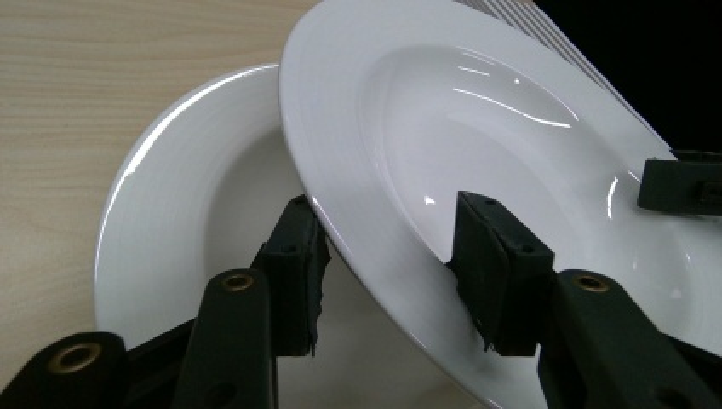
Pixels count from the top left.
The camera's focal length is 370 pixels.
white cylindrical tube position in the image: no white cylindrical tube visible
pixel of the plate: [509, 171]
